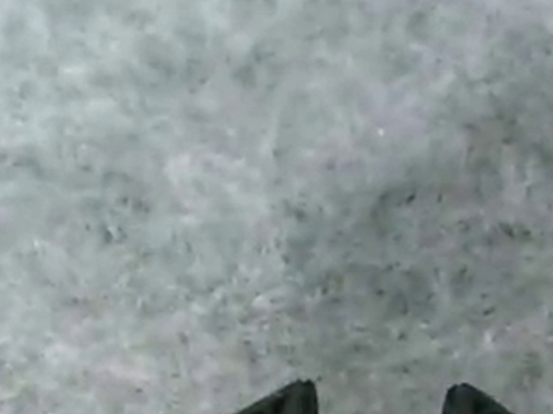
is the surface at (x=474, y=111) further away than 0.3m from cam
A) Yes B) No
B)
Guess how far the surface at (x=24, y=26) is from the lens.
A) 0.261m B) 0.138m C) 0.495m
B)
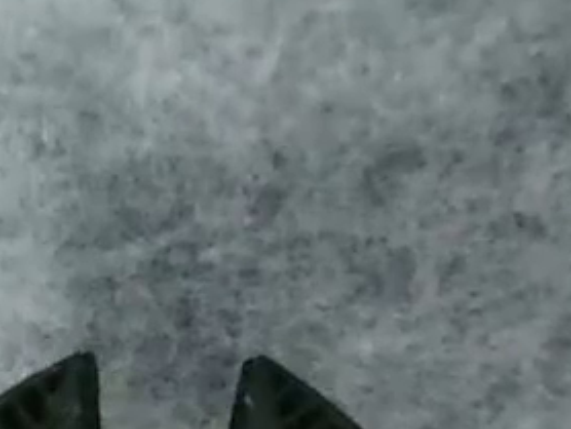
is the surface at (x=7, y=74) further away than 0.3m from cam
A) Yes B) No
B)
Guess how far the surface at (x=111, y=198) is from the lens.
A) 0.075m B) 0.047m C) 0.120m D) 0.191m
C)
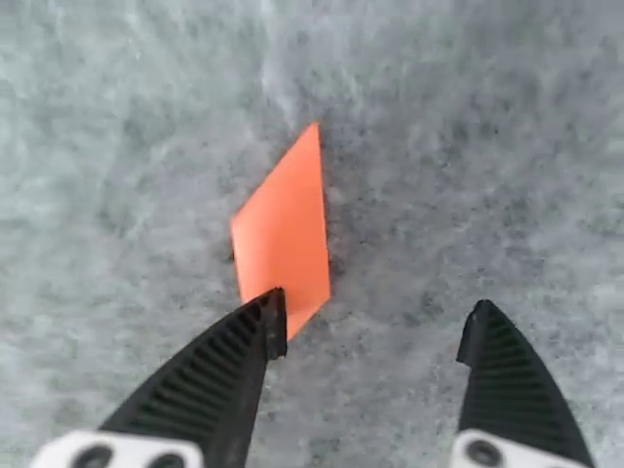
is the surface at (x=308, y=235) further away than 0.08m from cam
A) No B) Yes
B)
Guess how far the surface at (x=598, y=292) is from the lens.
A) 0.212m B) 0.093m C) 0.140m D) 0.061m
C)
